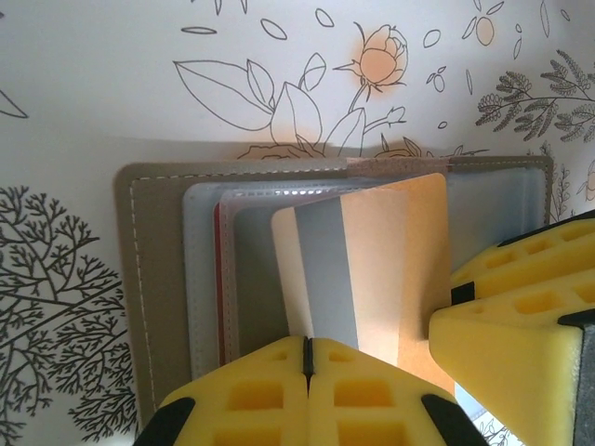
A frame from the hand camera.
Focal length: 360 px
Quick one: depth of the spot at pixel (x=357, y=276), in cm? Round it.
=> 10 centimetres
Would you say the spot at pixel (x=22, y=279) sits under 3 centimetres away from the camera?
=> no
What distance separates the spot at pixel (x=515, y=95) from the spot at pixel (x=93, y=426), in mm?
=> 171 millimetres
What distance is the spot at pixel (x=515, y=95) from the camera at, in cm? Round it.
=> 14 centimetres
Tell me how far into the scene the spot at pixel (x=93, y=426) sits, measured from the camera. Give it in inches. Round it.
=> 3 inches
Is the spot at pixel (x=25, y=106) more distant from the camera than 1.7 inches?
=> yes
